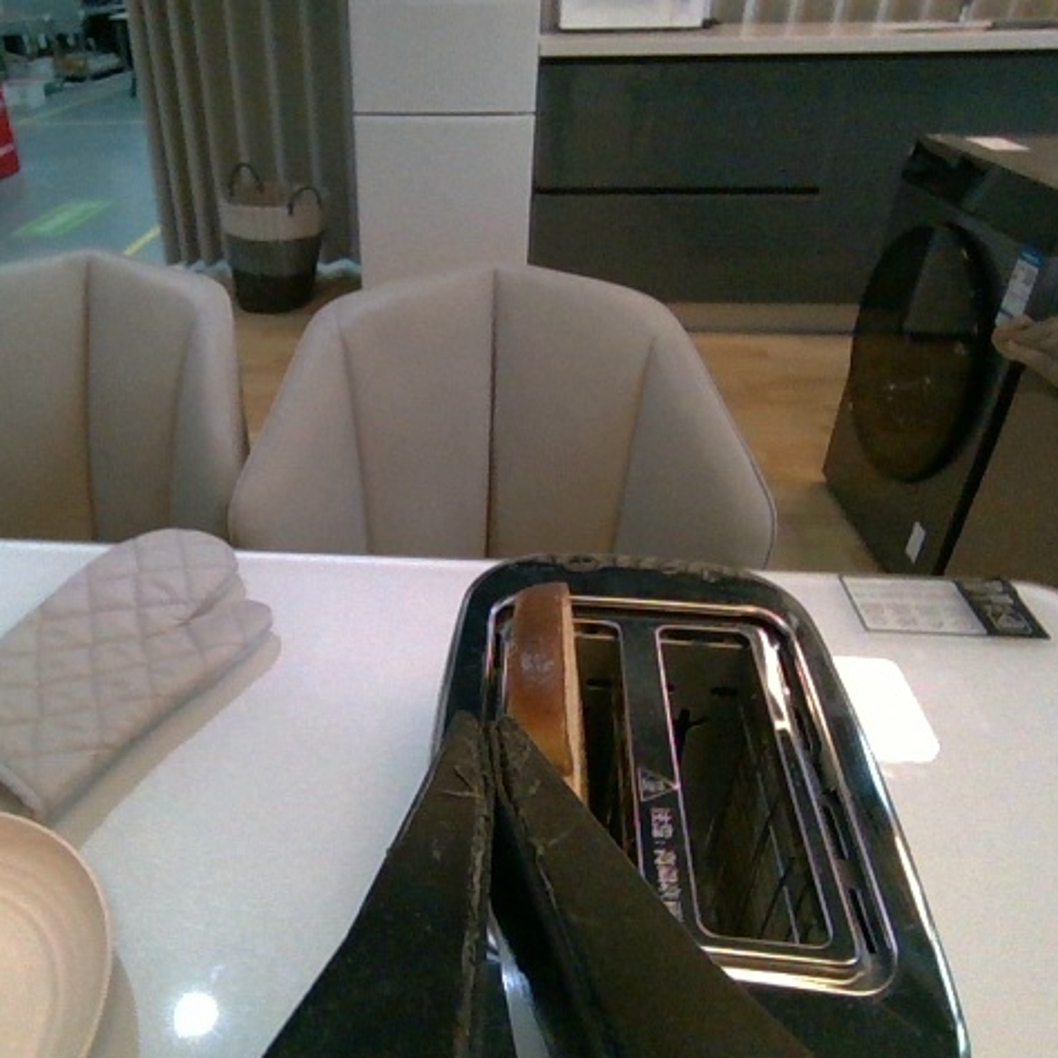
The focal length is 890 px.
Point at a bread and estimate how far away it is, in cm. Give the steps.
Position in the image: (541, 684)
Edges: (501, 697), (579, 690)
Apparent span = sqrt((579 - 501)**2 + (697 - 690)**2) = 78 px
Real span ~ 2.7 cm
Depth = focal length * real span / apparent span = 890 * 2.7 / 78 = 30.8 cm
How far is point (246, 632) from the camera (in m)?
0.638
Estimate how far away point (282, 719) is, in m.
0.598
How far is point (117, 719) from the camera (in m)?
0.556
